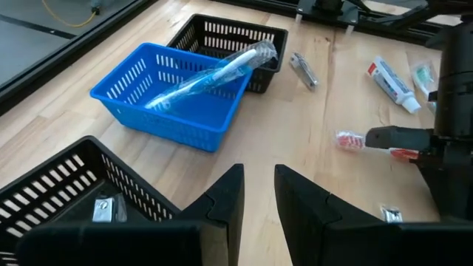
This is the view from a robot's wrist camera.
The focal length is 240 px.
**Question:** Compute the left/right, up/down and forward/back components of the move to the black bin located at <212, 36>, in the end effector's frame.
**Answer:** Left 5.5 centimeters; up 7.4 centimeters; forward 33.1 centimeters.

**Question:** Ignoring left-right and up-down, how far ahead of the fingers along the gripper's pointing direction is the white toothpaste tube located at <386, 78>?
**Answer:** 27.7 centimeters.

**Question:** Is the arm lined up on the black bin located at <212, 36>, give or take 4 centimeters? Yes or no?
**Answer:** No.

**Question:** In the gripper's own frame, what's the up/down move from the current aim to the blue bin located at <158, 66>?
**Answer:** Up 3.3 centimeters.

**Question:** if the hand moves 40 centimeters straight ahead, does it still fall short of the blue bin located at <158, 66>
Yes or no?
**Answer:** No.

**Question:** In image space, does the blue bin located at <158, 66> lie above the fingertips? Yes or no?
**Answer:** Yes.

